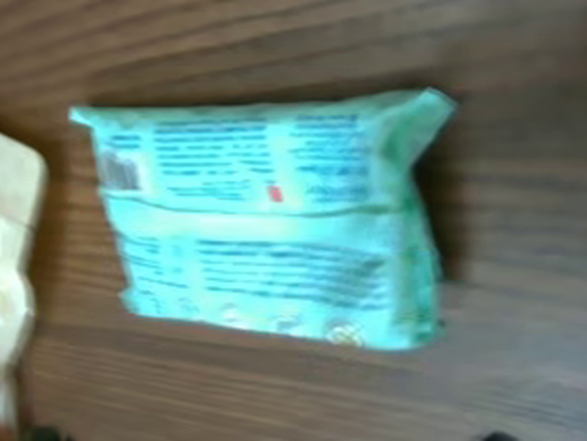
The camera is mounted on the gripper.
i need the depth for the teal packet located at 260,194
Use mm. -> Looks like 188 millimetres.
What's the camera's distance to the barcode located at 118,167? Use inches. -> The camera is 8.4 inches from the barcode located at 118,167.
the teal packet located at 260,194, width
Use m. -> 0.068 metres wide.
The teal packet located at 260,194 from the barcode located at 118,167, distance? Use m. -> Best guess: 0.054 metres.
